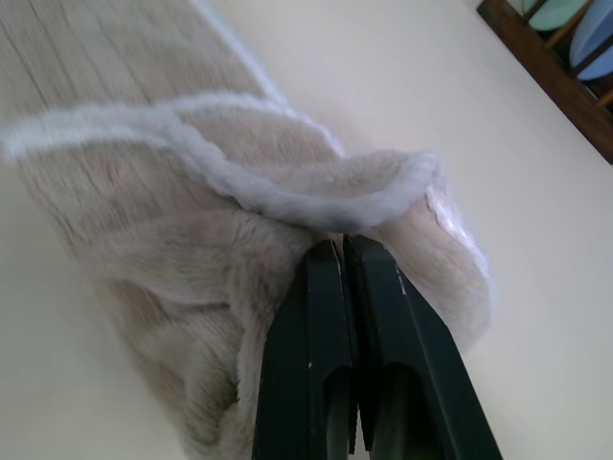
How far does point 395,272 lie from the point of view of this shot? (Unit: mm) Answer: Maybe 71 mm.
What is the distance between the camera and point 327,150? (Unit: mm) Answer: Looks like 127 mm.
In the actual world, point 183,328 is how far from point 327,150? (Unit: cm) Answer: Around 7.3 cm, point to point.
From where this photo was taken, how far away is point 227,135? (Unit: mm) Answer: 117 mm, roughly.
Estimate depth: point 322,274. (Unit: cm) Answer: I'd say 7.2 cm.
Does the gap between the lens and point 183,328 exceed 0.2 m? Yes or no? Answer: No
